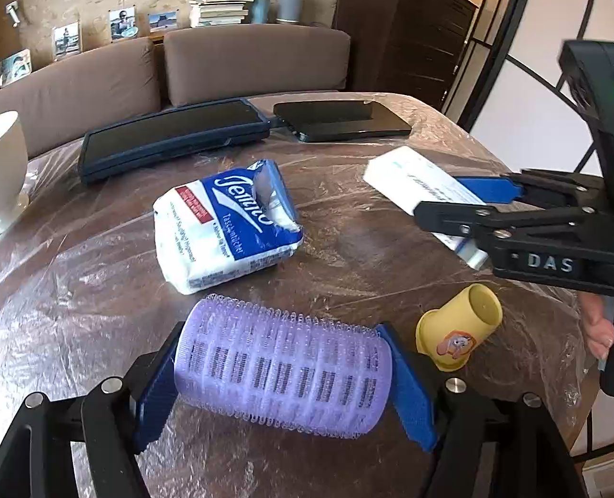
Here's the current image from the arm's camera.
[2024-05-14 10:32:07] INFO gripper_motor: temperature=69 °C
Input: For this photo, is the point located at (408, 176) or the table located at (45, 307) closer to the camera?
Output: The table.
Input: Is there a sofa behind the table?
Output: Yes, there is.
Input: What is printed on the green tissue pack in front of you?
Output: The pack is blue and white, not green; it says Sensita or similar.
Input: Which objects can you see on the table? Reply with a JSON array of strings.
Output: ["purple hair roller", "tissue pack", "small yellow cup", "dark blue case", "black phone", "white cup"]
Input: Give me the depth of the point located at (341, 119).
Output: 26.4 cm.
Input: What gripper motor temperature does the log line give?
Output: The log gives a gripper motor temperature of 69 °C.
